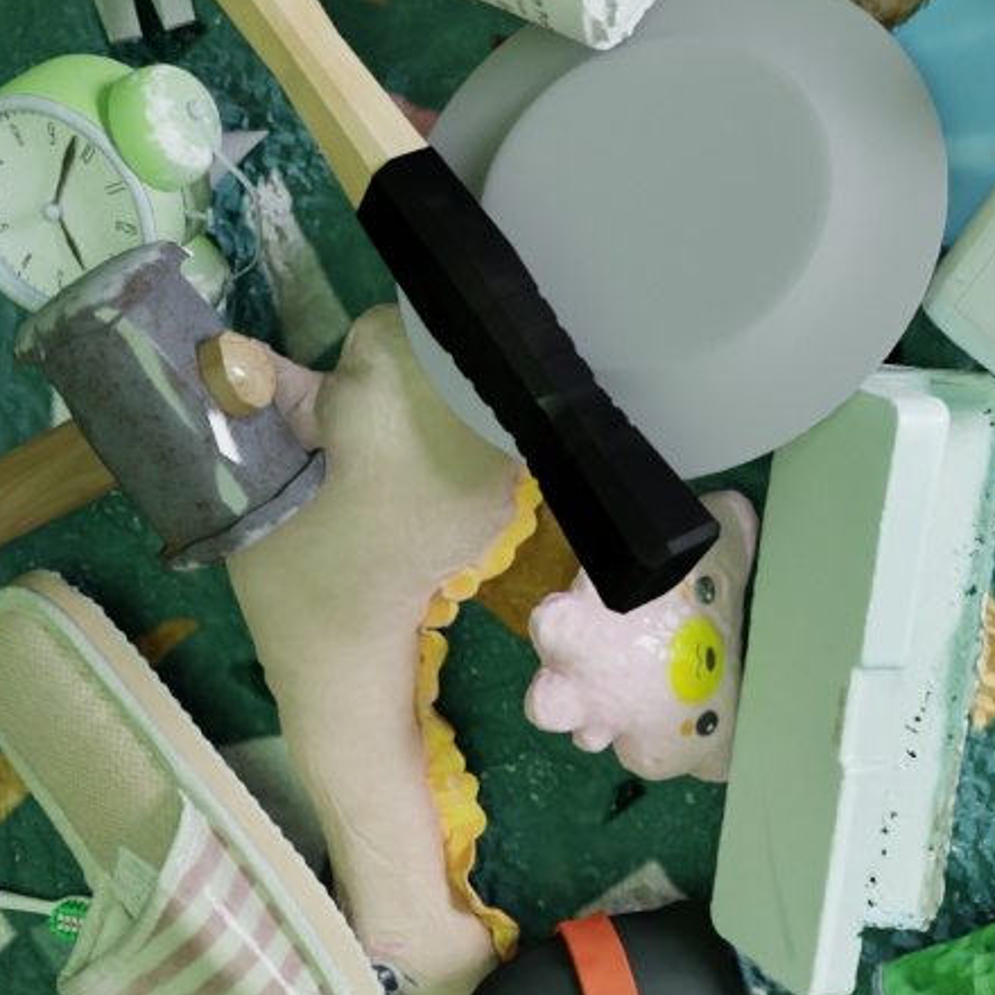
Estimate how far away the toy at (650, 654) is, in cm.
70.1
